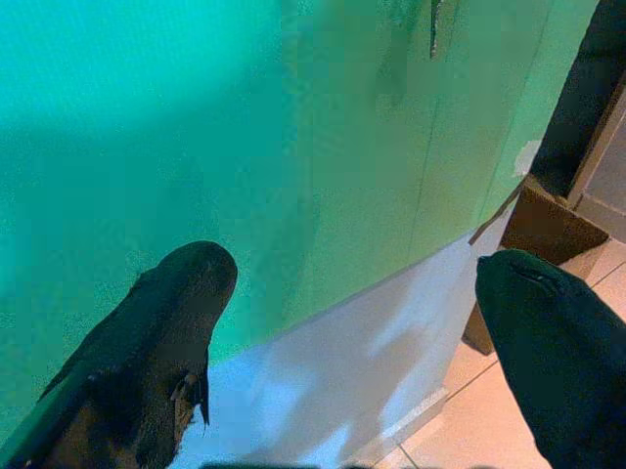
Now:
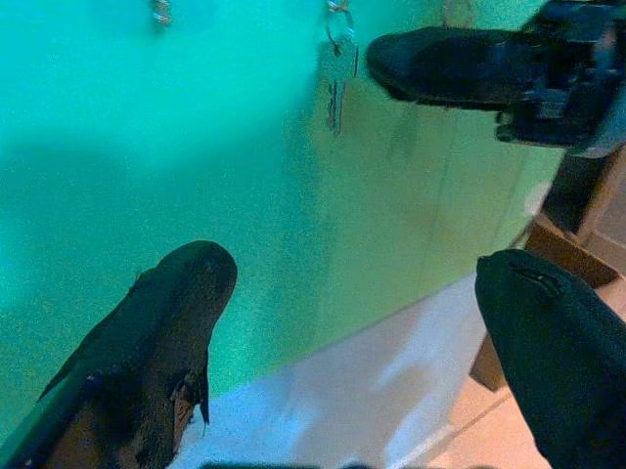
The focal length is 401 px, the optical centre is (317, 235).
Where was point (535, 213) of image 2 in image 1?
[525, 173]
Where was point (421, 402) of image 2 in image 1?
[414, 366]
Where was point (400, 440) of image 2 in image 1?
[395, 404]
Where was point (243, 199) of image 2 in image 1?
[221, 163]
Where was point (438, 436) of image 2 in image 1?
[432, 399]
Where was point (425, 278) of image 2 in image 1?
[416, 243]
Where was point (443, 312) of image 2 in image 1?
[434, 276]
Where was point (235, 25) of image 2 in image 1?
out of view
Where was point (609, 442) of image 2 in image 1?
on the gripper
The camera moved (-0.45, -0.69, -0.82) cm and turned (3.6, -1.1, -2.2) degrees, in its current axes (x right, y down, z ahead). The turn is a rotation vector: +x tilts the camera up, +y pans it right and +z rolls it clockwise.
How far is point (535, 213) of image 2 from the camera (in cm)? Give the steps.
In image 1: (525, 173)
Lens distortion: small
Corrected for the turn = (525, 173) rotated by (-3.6, 1.1, 2.2) degrees = (535, 206)
Parallax in y = 206 − 213 = -7 px, too small to triangulate
Depth by eye ≈ 48.2 cm
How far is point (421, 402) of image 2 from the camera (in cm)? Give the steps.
In image 1: (414, 366)
Lens distortion: small
Corrected for the turn = (414, 366) rotated by (-3.6, 1.1, 2.2) degrees = (419, 399)
Parallax in y = 399 − 402 = -3 px, too small to triangulate
Depth by eye ≈ 60.4 cm
